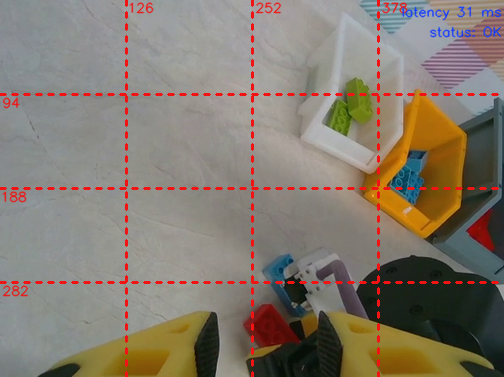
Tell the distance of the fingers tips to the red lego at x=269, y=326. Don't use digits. twenty-six centimetres
